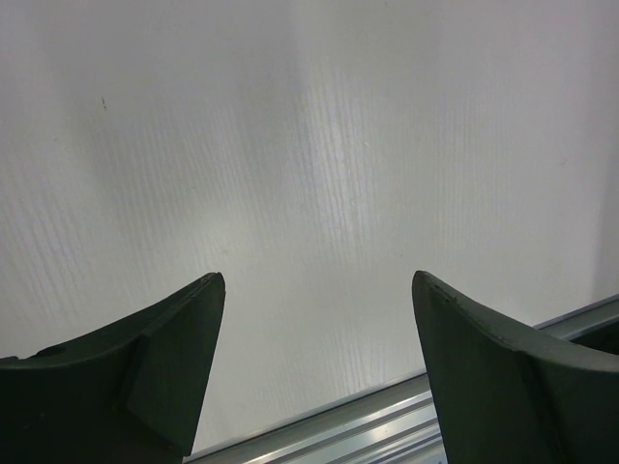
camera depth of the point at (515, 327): 0.089 metres
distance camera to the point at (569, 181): 0.346 metres
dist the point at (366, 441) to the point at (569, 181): 0.313 metres
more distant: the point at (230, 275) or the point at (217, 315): the point at (230, 275)
